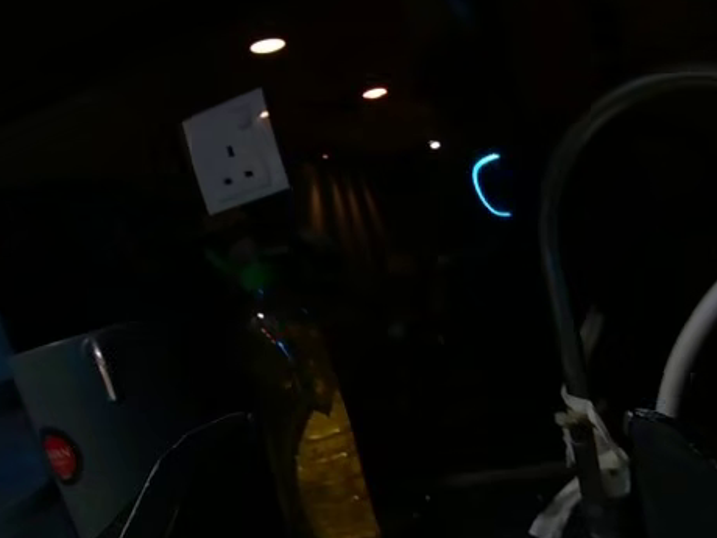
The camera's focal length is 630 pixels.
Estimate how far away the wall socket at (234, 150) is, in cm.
50.9
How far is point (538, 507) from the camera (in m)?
0.488
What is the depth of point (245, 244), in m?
0.527
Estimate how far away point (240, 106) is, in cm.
50.3
